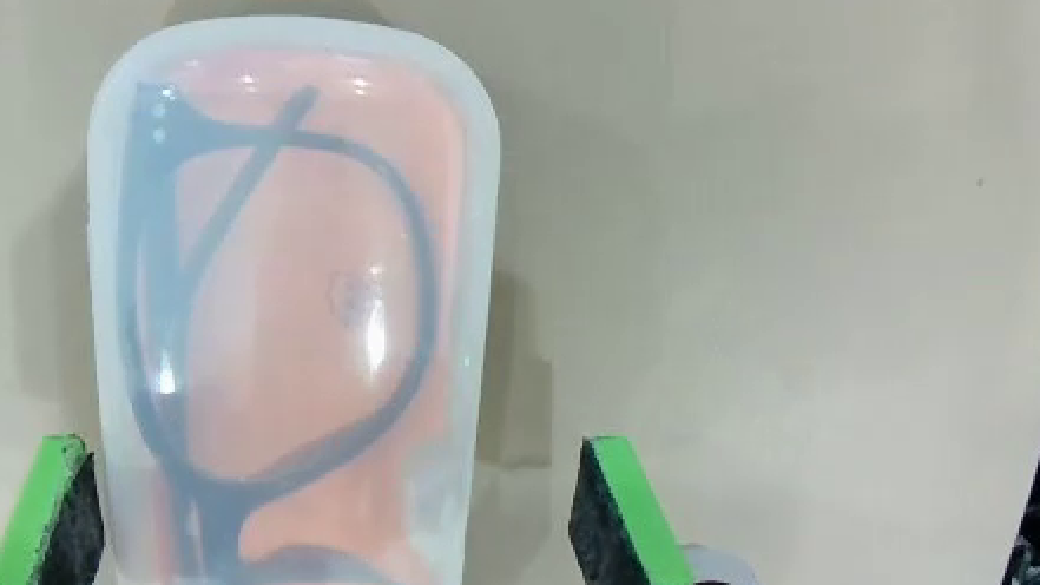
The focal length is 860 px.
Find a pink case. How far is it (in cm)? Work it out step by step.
Location: (284, 404)
Edges: (97, 392), (479, 392)
Size in the image = 479 - 97 = 382 px
True size ≈ 6.4 cm
Distance = focal length × true size / size in the image = 860 × 6.4 / 382 = 14.4 cm
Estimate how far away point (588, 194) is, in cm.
15.1
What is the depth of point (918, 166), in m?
0.16
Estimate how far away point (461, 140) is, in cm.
13.5
